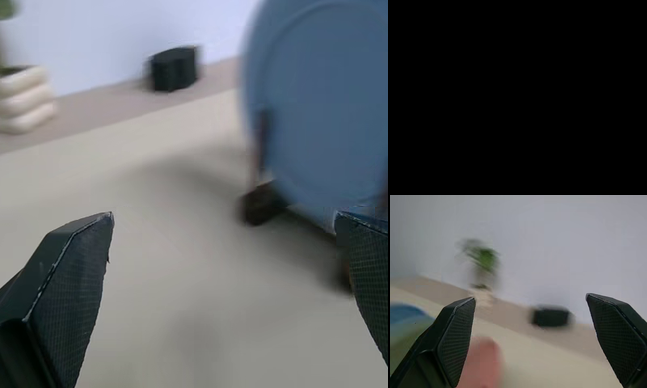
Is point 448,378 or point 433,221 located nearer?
point 448,378

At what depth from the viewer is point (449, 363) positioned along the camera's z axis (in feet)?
0.21

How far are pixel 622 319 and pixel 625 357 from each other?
1.6 cm

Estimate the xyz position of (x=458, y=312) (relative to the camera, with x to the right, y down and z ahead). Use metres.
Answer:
(-0.028, 0.010, 0.075)

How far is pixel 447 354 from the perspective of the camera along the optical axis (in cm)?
6.4

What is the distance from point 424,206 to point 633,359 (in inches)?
40.55

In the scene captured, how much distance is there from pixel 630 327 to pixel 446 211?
0.92 m

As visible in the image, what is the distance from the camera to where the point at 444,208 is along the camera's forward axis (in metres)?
0.78

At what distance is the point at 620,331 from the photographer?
70 millimetres

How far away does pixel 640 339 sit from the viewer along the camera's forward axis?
6.0cm

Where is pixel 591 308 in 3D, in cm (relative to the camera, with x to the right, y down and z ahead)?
(4.6, 1.1, 9.8)

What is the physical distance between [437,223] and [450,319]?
912 mm

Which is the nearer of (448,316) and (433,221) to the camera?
(448,316)

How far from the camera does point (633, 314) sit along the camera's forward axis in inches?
2.69

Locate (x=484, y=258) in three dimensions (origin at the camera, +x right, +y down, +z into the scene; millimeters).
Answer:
(-148, -150, 721)

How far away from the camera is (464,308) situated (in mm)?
85

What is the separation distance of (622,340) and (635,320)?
0.01 meters

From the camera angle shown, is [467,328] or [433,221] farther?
[433,221]

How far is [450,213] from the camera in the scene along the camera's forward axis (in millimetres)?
777

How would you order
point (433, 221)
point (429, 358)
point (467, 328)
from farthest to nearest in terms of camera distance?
point (433, 221), point (467, 328), point (429, 358)

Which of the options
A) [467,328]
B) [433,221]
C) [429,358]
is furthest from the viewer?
[433,221]

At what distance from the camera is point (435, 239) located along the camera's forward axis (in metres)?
0.83
